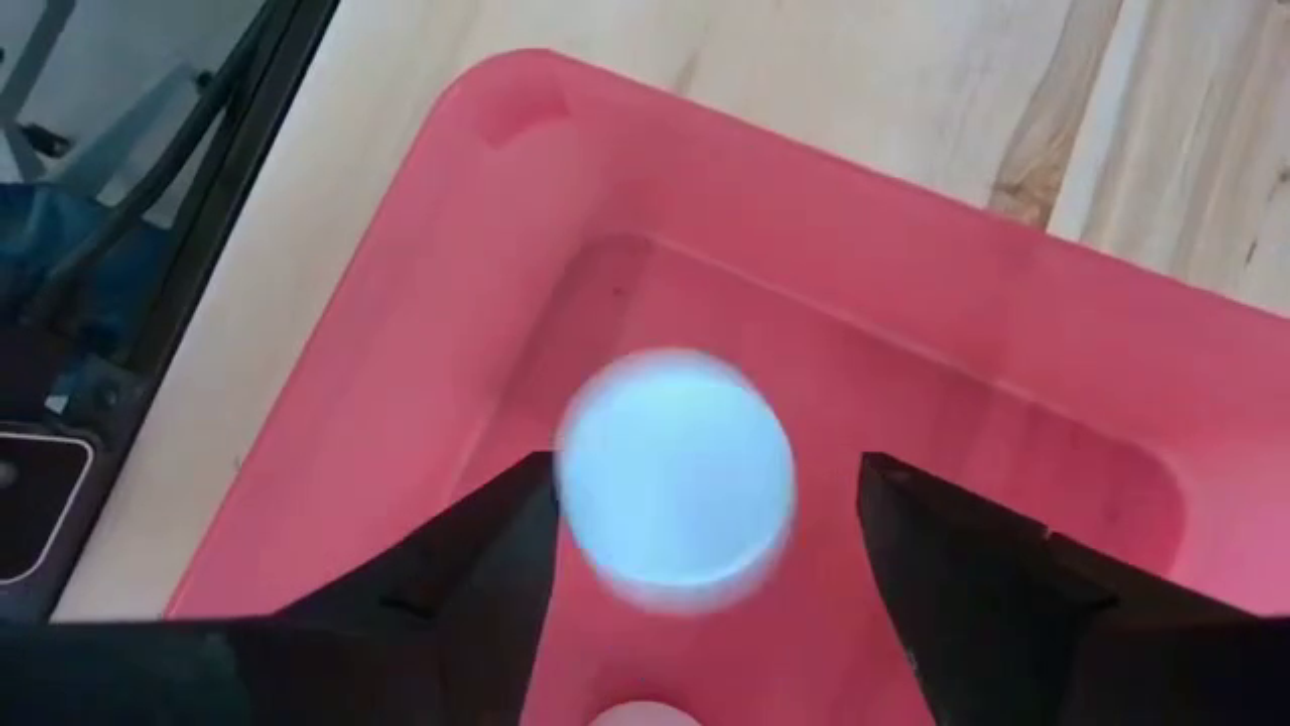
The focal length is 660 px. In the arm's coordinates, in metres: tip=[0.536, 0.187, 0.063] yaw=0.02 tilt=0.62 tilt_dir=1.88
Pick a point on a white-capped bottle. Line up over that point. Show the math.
White-capped bottle: pixel (674, 480)
Where the gripper would land: (719, 474)
Gap right in the picture ≈ -0.005 m
Gap up in the picture ≈ -0.001 m
Picture right, in the arm's axes = (cos(yaw), sin(yaw)) = (cos(0.02), sin(0.02)) = (1.000, 0.020)
Picture up, in the arm's axes = (-sin(yaw), cos(yaw)) = (-0.020, 1.000)
Move = gap right * picture right + gap up * picture up = -0.005 * (1.000, 0.020) + (-0.001) * (-0.020, 1.000) = (-0.005, -0.001) m
Target = tip + move = (0.536, 0.187) + (-0.005, -0.001) = (0.531, 0.186) m
Distance to move = sqrt((-0.005)^2 + (-0.001)^2) = 0.005 m
Lined up to begin with (within 0.02 m)? 0.005 < 0.02, so yes
